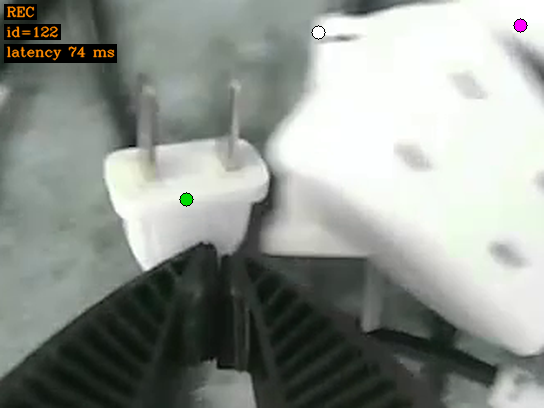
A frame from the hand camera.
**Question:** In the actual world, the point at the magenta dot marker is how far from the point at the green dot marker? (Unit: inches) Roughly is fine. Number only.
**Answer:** 2

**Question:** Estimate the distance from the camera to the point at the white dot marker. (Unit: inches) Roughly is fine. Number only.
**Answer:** 5

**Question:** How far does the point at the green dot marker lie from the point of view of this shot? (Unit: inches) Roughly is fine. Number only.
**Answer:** 5

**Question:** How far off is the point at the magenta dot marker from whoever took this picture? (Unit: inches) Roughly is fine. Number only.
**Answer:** 4

